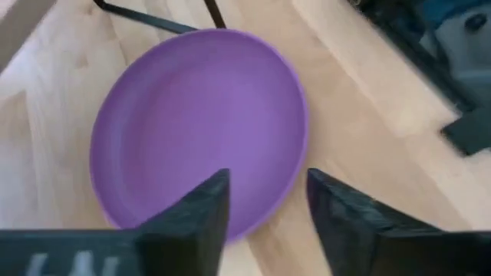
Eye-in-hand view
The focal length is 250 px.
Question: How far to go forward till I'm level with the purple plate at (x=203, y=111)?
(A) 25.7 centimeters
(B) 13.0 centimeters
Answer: (B)

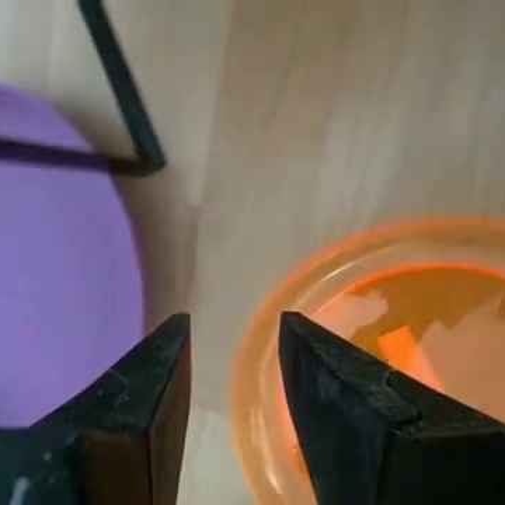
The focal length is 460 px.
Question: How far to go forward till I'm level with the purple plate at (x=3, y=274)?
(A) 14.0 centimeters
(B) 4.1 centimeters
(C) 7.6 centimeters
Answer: (A)

